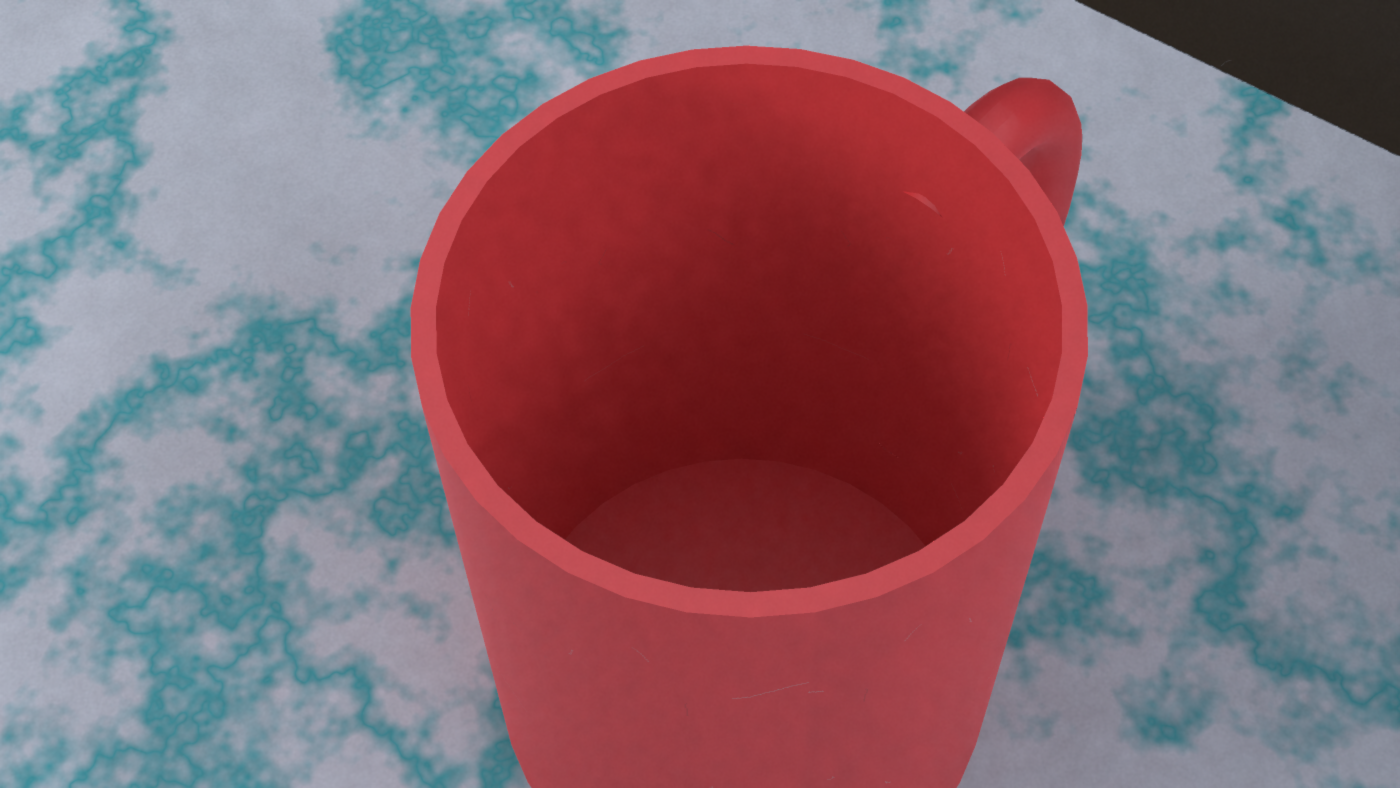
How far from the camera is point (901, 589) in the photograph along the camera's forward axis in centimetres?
21.8

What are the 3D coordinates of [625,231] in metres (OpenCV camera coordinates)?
(-0.010, -0.023, 0.280)

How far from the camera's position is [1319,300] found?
0.365 m

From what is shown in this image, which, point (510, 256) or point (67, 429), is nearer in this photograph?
point (510, 256)

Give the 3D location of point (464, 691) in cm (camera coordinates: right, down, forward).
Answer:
(-3.9, 4.9, 32.8)

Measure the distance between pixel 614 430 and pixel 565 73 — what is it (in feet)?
0.329

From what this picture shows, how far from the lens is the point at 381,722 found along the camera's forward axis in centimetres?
32.6

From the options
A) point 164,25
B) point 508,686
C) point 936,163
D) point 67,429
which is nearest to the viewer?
point 936,163

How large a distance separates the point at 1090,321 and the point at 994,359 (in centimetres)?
9.6

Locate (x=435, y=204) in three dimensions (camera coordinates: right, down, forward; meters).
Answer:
(-0.050, -0.036, 0.379)

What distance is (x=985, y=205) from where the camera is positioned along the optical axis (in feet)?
0.831

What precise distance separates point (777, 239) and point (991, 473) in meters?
0.046

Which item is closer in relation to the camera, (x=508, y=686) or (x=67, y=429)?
(x=508, y=686)

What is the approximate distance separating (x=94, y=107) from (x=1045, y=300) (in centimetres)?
22.4

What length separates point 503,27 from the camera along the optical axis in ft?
1.315

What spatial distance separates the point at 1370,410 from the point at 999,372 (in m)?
0.112

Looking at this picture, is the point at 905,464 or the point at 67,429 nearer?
the point at 905,464

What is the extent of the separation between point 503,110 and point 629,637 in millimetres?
187

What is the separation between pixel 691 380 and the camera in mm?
321

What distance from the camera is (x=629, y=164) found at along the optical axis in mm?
267

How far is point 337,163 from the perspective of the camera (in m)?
0.384

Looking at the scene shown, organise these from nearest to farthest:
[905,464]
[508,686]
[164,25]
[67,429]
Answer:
[508,686]
[905,464]
[67,429]
[164,25]

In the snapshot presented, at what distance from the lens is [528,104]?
1.282ft
